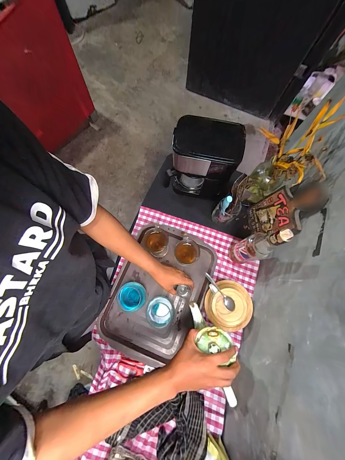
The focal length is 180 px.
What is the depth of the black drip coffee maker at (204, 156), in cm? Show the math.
Edges: (213, 118), (198, 196)
Physical size across the view ≈ 27.5 cm
Apparent size = √((213 − 198)² + (196 − 118)²) = 79 px
Depth = focal length × physical size / apparent size = 180 × 27.5 / 79 = 62.7 cm
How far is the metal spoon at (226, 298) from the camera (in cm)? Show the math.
Edges: (204, 274), (234, 309)
Physical size across the view ≈ 14.0 cm
Apparent size = √((234 − 204)² + (309 − 274)²) = 46 px
Depth = focal length × physical size / apparent size = 180 × 14.0 / 46 = 54.8 cm
